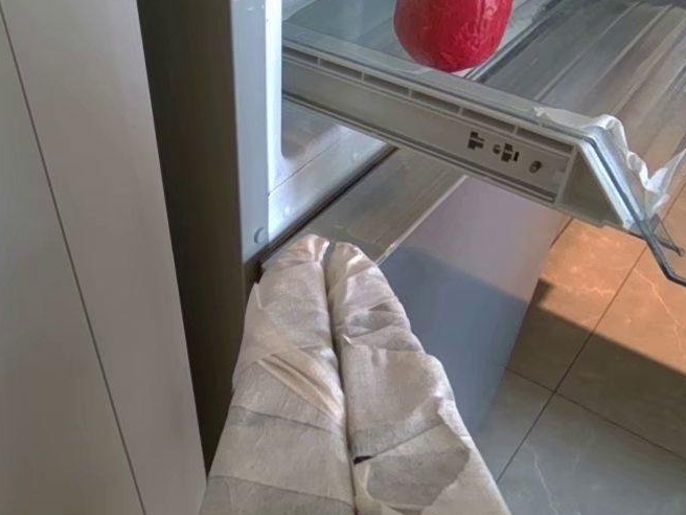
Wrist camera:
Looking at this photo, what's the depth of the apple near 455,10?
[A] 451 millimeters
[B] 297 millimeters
A
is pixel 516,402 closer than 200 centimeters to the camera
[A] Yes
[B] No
A
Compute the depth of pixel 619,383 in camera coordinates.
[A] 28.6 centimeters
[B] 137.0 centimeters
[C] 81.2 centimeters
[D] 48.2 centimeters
B
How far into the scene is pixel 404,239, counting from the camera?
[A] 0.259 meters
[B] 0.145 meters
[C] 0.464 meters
C
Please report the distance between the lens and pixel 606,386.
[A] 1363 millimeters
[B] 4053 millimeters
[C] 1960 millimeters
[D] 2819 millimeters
A
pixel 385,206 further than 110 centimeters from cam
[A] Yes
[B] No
B
